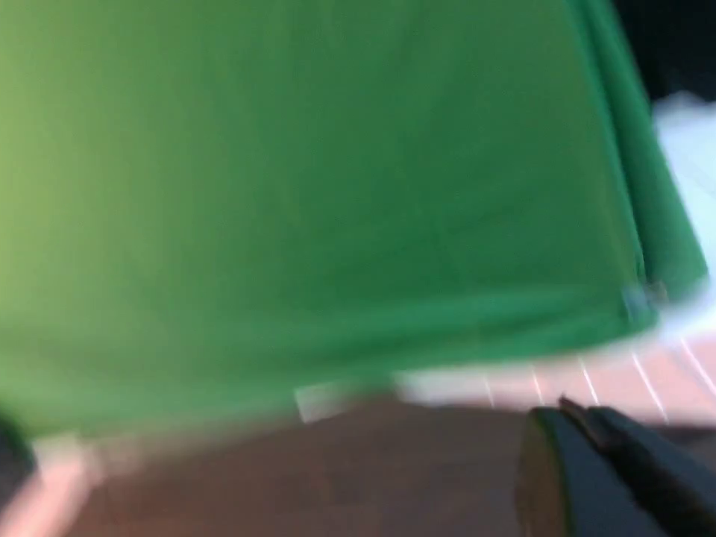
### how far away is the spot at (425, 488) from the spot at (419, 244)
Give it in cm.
25 centimeters

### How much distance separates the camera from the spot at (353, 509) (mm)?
598 millimeters

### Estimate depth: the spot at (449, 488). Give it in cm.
59 centimeters

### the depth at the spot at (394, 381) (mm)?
775 millimeters

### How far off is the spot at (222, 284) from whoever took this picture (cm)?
75 centimeters

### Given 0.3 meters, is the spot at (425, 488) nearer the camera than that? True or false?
false

